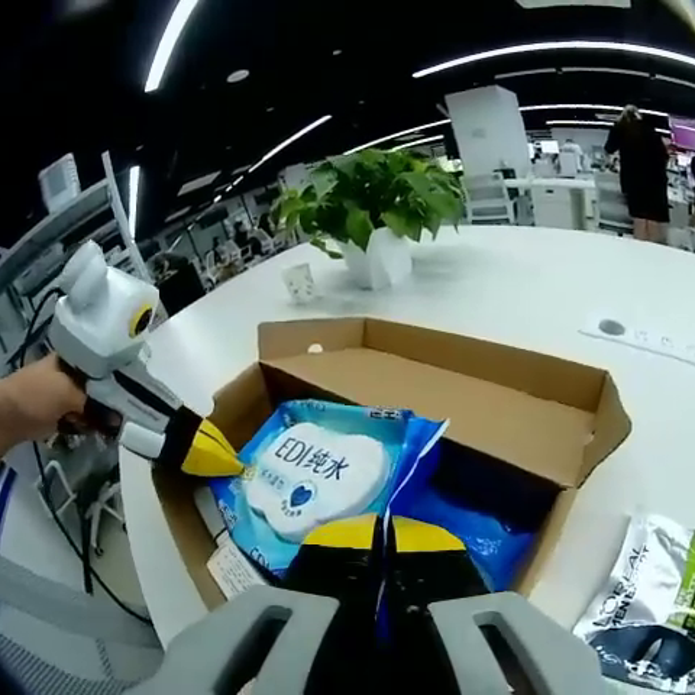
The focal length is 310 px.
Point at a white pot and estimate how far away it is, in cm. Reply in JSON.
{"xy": [378, 268], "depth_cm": 60.0}
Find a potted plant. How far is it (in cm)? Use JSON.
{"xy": [369, 201], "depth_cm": 48.8}
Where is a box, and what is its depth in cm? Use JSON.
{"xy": [536, 419], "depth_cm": 20.2}
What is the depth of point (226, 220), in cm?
501.6
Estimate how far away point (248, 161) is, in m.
4.567
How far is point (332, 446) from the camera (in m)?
0.164
